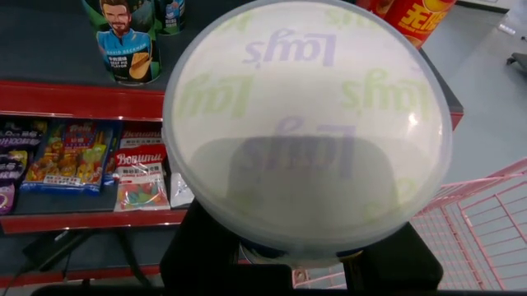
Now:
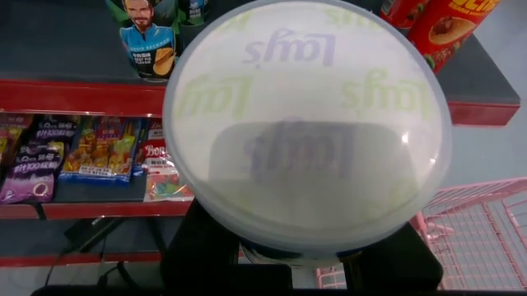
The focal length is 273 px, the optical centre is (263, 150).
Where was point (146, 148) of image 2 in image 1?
[117, 157]
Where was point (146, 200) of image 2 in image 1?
[116, 210]
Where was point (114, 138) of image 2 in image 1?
[83, 147]
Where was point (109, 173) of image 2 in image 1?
[77, 182]
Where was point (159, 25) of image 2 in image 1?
[136, 31]
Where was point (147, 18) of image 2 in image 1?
[125, 23]
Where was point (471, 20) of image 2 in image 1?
[417, 38]
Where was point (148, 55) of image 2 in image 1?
[124, 59]
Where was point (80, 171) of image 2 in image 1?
[45, 181]
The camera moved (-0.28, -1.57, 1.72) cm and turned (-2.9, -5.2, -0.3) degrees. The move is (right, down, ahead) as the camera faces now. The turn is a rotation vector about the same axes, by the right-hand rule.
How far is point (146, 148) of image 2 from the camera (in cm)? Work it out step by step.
In image 1: (117, 157)
Lens distortion: small
With the camera's turn undone = (117, 157) rotated by (2.9, 5.2, 0.3) degrees = (147, 142)
Disparity in y = 142 − 148 = -6 px, too small to triangulate
Estimated depth ≈ 69.2 cm
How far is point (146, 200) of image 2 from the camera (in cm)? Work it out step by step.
In image 1: (116, 210)
Lens distortion: small
With the camera's turn undone = (116, 210) rotated by (2.9, 5.2, 0.3) degrees = (147, 193)
Disparity in y = 193 − 200 = -7 px, too small to triangulate
Estimated depth ≈ 66.1 cm
